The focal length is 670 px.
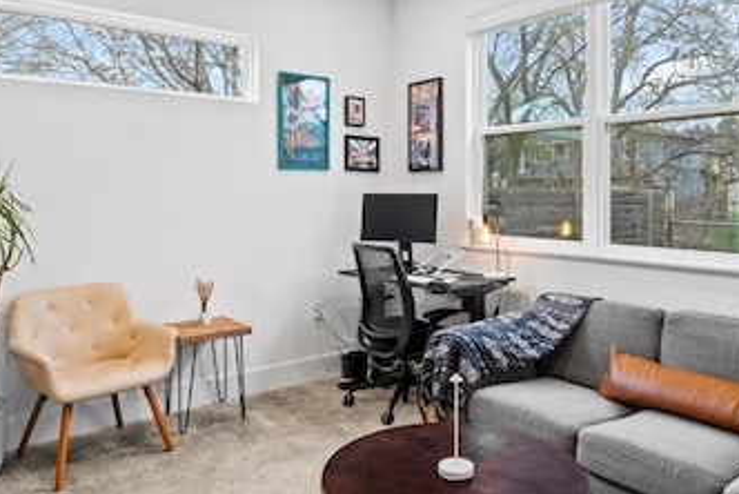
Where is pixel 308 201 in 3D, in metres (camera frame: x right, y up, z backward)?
(-0.41, 0.33, -4.69)

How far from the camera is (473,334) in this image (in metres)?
3.18

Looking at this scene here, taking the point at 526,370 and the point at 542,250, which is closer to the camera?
the point at 526,370

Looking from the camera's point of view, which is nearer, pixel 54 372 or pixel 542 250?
pixel 54 372

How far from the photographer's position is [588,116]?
377 centimetres

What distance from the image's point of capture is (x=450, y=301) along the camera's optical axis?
451cm

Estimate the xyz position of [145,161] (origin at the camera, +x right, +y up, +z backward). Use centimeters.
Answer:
(-129, 51, -400)

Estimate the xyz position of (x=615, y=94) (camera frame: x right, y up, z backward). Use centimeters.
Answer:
(139, 86, -366)

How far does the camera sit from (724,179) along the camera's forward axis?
3.18 m

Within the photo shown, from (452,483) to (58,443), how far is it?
2.26 metres

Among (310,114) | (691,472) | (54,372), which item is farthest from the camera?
(310,114)

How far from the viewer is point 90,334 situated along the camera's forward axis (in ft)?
12.2

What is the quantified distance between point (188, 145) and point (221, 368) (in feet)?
4.61

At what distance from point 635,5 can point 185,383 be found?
3.39 meters

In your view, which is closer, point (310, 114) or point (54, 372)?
point (54, 372)

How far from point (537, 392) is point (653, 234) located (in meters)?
1.15

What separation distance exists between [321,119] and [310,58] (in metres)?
0.42

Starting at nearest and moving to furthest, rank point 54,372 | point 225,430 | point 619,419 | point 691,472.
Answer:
point 691,472 → point 619,419 → point 54,372 → point 225,430

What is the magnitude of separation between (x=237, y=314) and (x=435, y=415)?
1503 millimetres

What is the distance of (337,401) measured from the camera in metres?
4.33

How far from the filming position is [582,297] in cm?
351

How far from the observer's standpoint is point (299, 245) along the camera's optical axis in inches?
184

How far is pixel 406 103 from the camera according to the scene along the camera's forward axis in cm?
492
